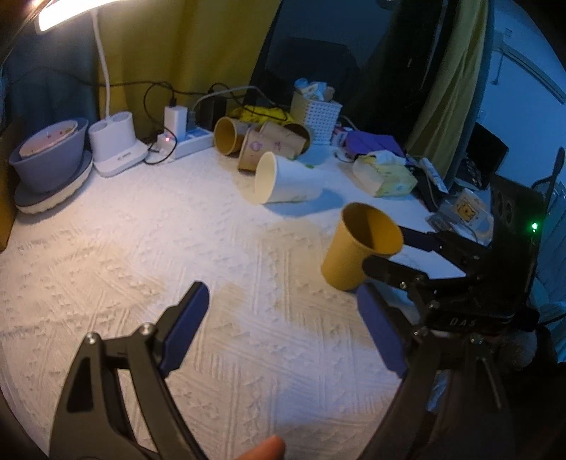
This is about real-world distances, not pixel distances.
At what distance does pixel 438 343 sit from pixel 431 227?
1.323 ft

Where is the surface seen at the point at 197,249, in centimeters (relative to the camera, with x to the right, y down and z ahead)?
(-9.1, 2.1, 22.3)

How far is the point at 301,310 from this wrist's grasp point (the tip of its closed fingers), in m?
0.09

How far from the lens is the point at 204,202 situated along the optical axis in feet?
0.91

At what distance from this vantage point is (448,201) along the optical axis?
0.49 metres

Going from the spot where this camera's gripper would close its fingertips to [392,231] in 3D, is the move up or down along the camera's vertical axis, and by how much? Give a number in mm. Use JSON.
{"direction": "up", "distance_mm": 33}

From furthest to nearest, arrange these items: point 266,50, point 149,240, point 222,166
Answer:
point 266,50 > point 222,166 > point 149,240

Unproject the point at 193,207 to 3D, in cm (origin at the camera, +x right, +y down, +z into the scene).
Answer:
(-11.5, -2.9, 26.6)

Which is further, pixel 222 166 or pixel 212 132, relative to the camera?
pixel 212 132

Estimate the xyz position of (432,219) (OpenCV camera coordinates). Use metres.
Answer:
(0.321, -0.023, 0.382)

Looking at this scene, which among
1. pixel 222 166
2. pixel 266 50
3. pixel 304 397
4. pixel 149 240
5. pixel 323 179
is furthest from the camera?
pixel 266 50

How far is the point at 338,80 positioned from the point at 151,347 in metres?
0.98

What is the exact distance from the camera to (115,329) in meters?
0.13

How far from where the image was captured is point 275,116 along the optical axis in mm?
435

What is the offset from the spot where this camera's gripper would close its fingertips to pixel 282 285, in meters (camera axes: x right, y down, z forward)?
(0.001, 0.022, 0.088)

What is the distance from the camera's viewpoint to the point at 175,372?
130 mm

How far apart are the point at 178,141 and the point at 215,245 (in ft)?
0.77

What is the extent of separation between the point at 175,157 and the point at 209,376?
34.2 cm

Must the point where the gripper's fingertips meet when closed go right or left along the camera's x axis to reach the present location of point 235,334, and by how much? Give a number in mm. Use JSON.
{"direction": "left", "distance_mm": 40}

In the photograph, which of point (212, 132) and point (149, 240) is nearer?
point (149, 240)

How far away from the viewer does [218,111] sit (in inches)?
14.61

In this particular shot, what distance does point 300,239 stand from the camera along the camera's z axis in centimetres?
27.3

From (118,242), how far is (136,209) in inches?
2.31

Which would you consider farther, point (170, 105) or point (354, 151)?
point (354, 151)

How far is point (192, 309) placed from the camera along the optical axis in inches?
3.62

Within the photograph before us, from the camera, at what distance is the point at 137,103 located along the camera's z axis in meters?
0.28

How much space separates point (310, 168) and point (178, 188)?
191 millimetres
